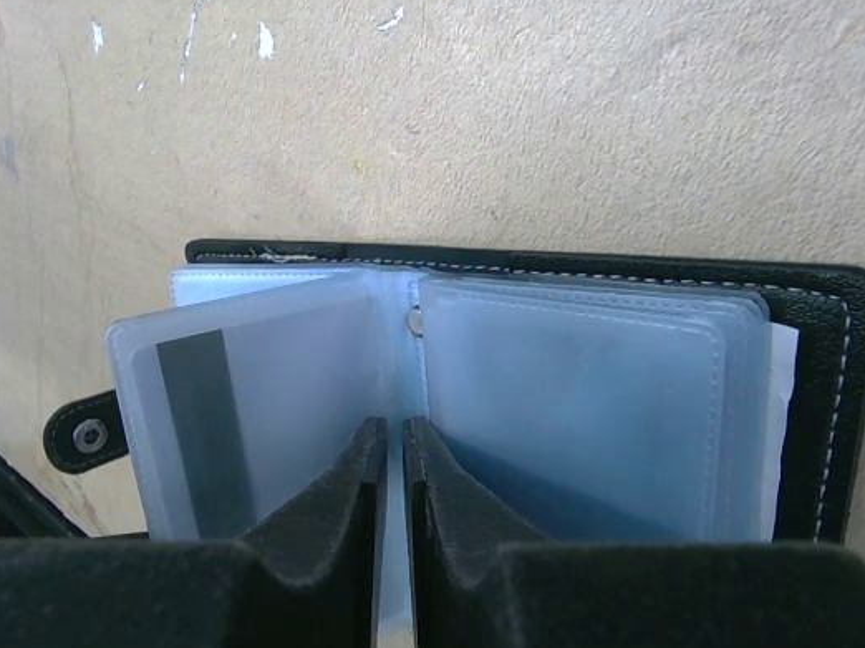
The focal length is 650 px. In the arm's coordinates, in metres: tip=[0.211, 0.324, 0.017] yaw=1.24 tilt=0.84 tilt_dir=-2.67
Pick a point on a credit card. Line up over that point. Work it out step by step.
Credit card: at (199, 428)
Going straight down, the gripper lands at: (400, 427)
Offset right in the image ≈ -0.020 m
Offset up in the image ≈ 0.009 m
Image right, in the arm's axes = (cos(yaw), sin(yaw)) = (cos(1.24), sin(1.24)) = (0.325, 0.946)
Image up, in the arm's axes = (-sin(yaw), cos(yaw)) = (-0.946, 0.325)
Move = offset right × image right + offset up × image up = -0.020 × (0.325, 0.946) + 0.009 × (-0.946, 0.325) = (-0.015, -0.016) m
New position = tip + move = (0.211, 0.324) + (-0.015, -0.016) = (0.196, 0.308) m
Distance to move = √((-0.015)² + (-0.016)²) = 0.022 m
Lined up to begin with (within 0.02 m)? 0.022 ≥ 0.02, so no
